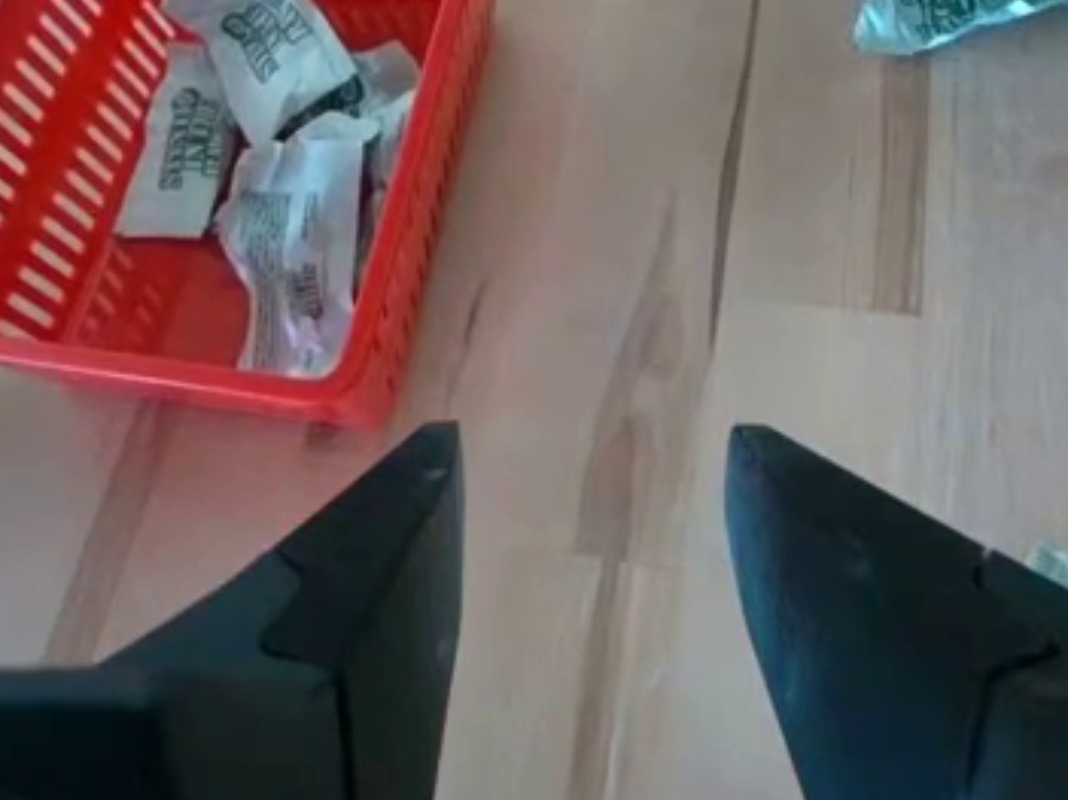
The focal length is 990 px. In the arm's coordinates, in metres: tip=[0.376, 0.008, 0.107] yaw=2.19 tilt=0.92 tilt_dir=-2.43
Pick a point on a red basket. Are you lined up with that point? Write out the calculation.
Red basket: pixel (16, 241)
Where the gripper would land if lowered straight down: (621, 660)
Error right in the picture ≈ -0.134 m
Error up in the picture ≈ 0.091 m
Picture right, in the arm's axes = (cos(yaw), sin(yaw)) = (cos(2.19), sin(2.19)) = (-0.580, 0.814)
Picture up, in the arm's axes = (-sin(yaw), cos(yaw)) = (-0.814, -0.580)
Move = error right * picture right + error up * picture up = -0.134 * (-0.580, 0.814) + 0.091 * (-0.814, -0.580) = (0.004, -0.162) m
Goal = tip + move = (0.376, 0.008) + (0.004, -0.162) = (0.380, -0.154) m
Length of the move = sqrt(0.004^2 + (-0.162)^2) = 0.162 m
Lined up (within 0.02 m)? 0.162 >= 0.02, so no
